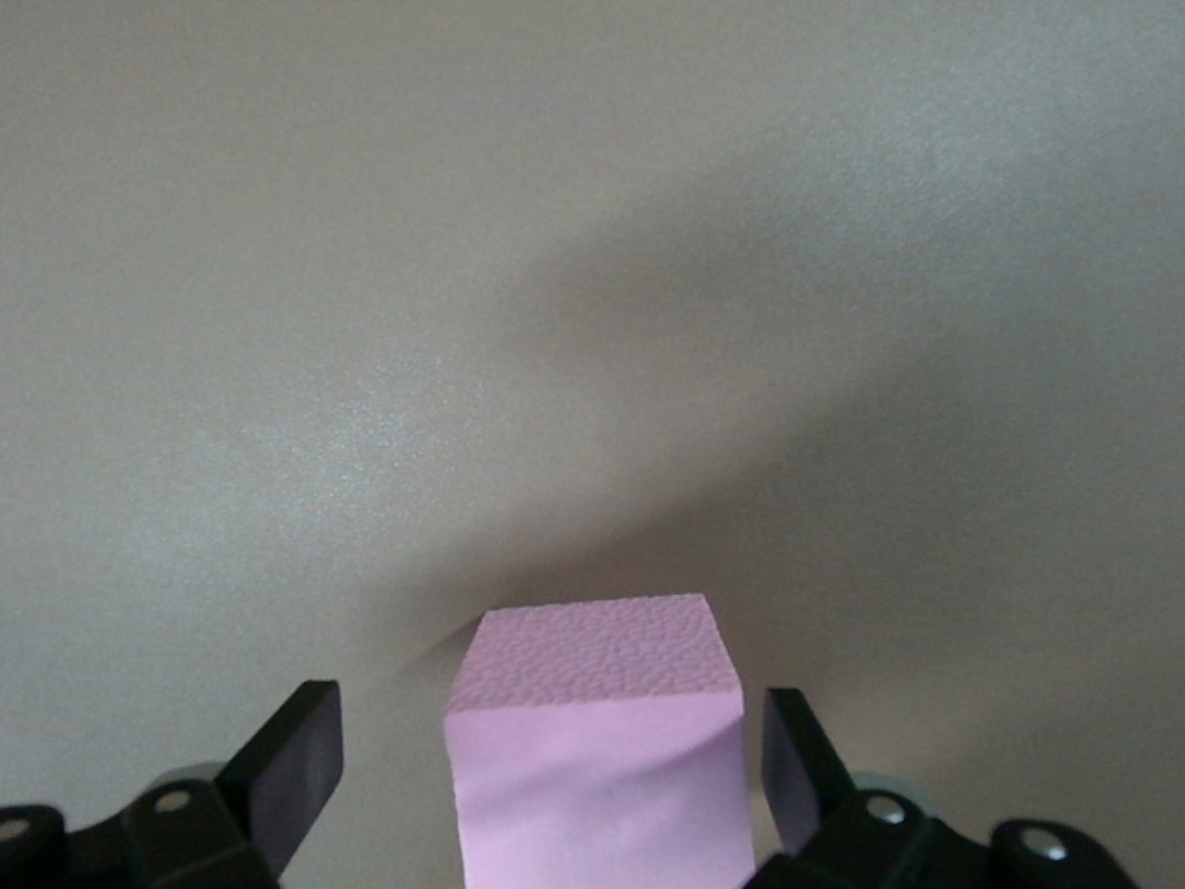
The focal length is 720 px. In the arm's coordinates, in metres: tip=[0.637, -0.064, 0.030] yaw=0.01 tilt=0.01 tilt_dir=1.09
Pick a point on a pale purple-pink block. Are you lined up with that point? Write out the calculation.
Pale purple-pink block: at (595, 732)
Going straight down, the gripper lands at: (553, 723)
Gap right in the picture: about 0.009 m
Gap up in the picture: about 0.012 m
Picture right, in the arm's axes = (cos(yaw), sin(yaw)) = (cos(0.01), sin(0.01)) = (1.000, 0.010)
Picture up, in the arm's axes = (-sin(yaw), cos(yaw)) = (-0.010, 1.000)
Move = gap right * picture right + gap up * picture up = 0.009 * (1.000, 0.010) + 0.012 * (-0.010, 1.000) = (0.009, 0.012) m
Target = tip + move = (0.637, -0.064) + (0.009, 0.012) = (0.646, -0.052) m
Length of the move = sqrt(0.009^2 + 0.012^2) = 0.015 m
Lined up (within 0.02 m)? 0.015 < 0.02, so yes
